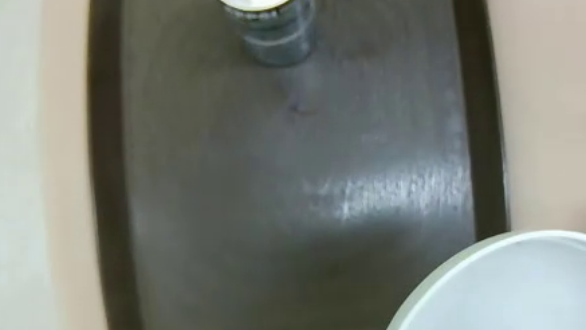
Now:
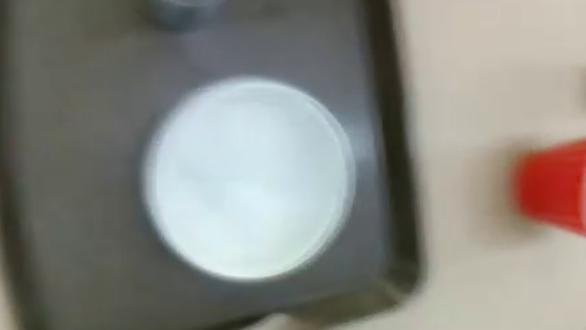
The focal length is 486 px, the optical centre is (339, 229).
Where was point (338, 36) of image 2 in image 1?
[438, 76]
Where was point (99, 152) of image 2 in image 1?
[195, 176]
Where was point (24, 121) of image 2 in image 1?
[130, 142]
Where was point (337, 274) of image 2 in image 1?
hidden
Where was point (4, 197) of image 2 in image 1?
[107, 207]
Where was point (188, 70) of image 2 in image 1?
[282, 105]
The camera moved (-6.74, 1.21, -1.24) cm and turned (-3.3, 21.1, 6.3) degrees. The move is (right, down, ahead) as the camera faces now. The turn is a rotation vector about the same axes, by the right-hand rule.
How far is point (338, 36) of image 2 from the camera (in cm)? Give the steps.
Same point in image 1: (438, 76)
Lens distortion: too large to triangulate
Estimated depth ≈ 35.3 cm
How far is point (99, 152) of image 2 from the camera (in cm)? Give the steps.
Same point in image 1: (195, 176)
Lens distortion: too large to triangulate
Estimated depth ≈ 29.0 cm
